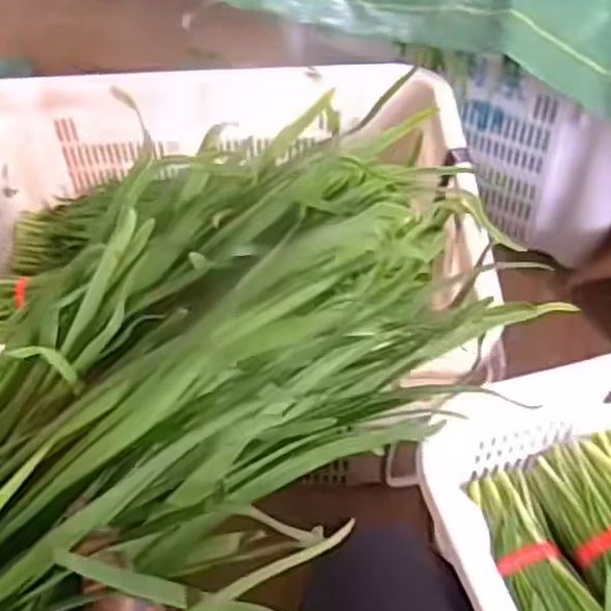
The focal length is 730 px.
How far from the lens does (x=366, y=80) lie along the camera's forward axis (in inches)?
35.95

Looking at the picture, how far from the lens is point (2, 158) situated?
1026 mm

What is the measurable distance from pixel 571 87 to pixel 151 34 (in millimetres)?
1350

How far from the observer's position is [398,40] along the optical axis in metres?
0.99

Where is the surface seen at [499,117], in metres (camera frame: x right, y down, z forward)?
(0.268, -0.266, 1.051)

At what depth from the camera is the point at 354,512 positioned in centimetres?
89.1

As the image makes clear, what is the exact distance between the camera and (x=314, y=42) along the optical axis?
1.19m

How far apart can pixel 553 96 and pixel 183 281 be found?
0.79 m

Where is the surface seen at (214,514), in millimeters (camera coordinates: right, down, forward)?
(-45, 101, 353)

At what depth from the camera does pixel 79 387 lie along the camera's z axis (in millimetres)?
319

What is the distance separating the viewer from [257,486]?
37.0 centimetres

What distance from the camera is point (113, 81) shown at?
988 millimetres

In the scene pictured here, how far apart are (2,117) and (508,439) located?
2.543 feet

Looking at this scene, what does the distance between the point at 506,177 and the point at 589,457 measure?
0.54m

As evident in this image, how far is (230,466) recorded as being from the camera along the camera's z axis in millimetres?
360

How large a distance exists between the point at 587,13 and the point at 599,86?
0.11 meters

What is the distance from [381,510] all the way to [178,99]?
60.7 cm

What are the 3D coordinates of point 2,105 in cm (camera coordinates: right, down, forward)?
(-42.0, -27.7, 96.4)
